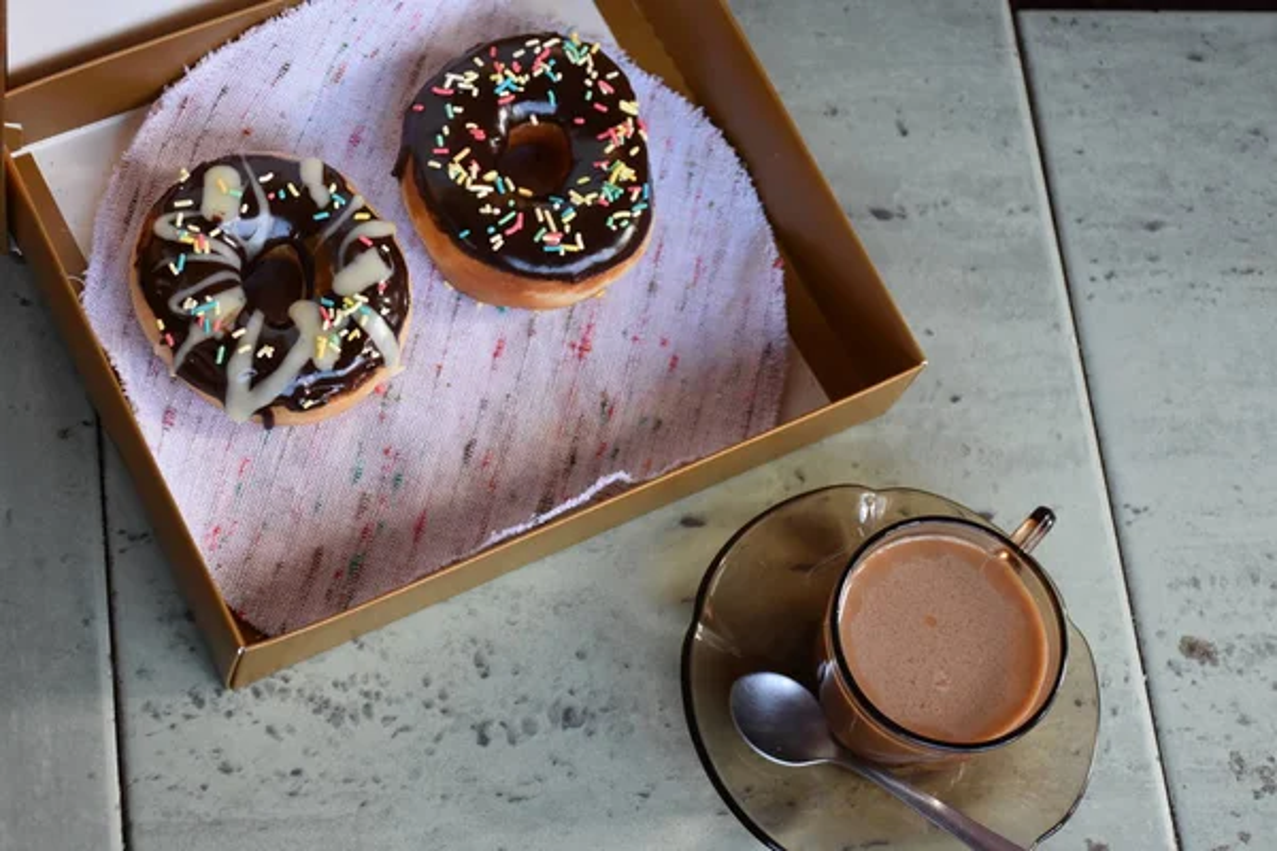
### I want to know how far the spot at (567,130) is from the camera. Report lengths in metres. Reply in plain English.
Somewhere near 0.867 metres.

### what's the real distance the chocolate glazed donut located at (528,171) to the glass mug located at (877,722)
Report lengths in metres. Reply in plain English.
0.237 metres or so.

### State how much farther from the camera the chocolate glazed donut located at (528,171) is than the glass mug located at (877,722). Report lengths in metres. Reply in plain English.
by 0.121 metres

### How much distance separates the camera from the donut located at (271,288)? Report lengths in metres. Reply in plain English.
It's about 0.854 metres away.

